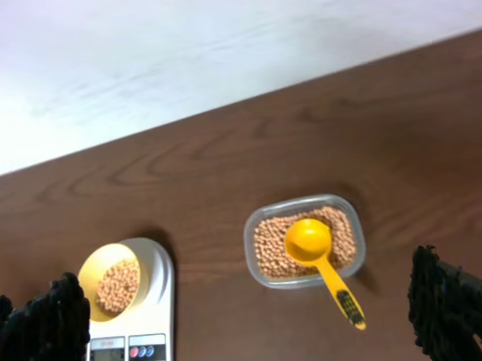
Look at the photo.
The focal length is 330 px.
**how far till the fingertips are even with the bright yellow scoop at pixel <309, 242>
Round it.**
12 in

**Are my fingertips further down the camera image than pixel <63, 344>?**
no

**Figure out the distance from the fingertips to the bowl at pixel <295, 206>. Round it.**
16 in

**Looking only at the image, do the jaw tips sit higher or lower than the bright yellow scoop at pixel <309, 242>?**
lower

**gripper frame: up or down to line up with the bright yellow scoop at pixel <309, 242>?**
down

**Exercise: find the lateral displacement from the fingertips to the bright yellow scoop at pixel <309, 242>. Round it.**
right: 4 in

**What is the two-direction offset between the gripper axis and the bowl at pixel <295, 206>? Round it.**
right: 3 in / down: 6 in

